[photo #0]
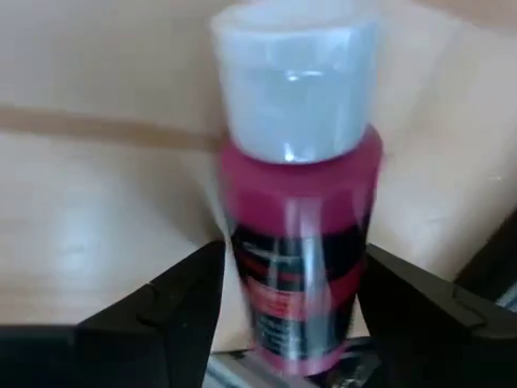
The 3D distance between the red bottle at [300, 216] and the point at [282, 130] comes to 1.8 centimetres.
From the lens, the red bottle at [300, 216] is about 7.2 centimetres away.
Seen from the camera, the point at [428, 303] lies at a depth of 6.8 centimetres.
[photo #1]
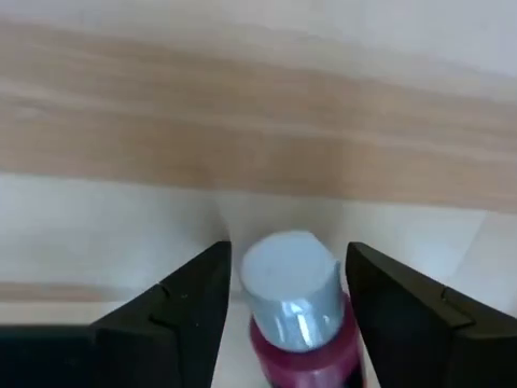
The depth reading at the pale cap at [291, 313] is 8.4 centimetres.
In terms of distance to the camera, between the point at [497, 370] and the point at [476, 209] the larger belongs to the point at [476, 209].
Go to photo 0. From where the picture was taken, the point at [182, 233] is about 10.2 centimetres away.
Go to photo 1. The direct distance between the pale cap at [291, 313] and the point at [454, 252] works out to 8.1 centimetres.
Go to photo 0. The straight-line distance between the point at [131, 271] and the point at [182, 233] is 2.1 centimetres.
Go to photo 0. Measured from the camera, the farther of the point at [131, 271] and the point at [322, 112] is the point at [131, 271].
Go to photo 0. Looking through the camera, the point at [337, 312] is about 8.9 centimetres away.
